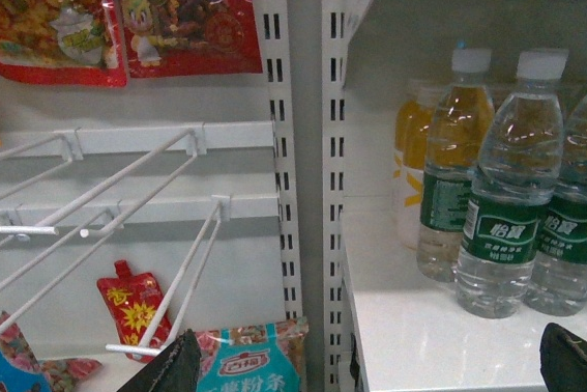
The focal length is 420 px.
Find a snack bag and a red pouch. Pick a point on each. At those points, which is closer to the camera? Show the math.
Snack bag: pixel (174, 35), depth ≈ 43.3 cm
Red pouch: pixel (133, 297), depth ≈ 63.6 cm
Comparison: 43.3 < 63.6
Closer to the camera: snack bag
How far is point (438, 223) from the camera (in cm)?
41.5
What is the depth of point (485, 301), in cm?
38.5
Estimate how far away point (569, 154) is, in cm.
33.3
